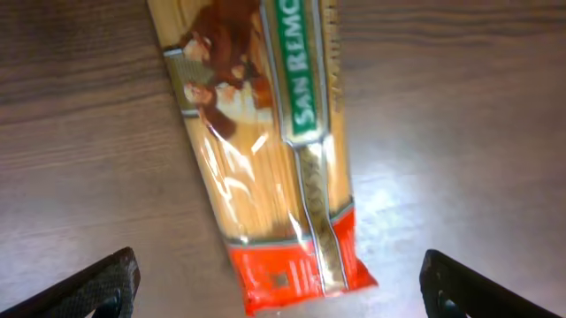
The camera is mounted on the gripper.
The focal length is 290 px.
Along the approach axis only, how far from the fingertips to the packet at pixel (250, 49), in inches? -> 2.2 in
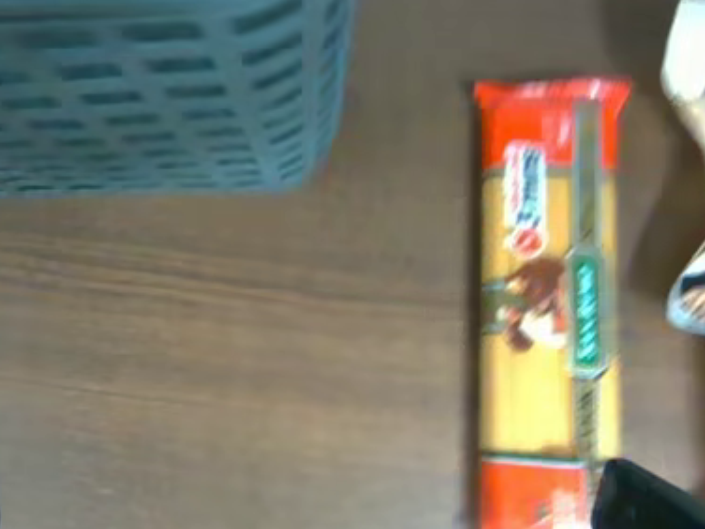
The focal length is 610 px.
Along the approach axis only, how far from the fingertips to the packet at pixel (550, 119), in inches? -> 13.1 in
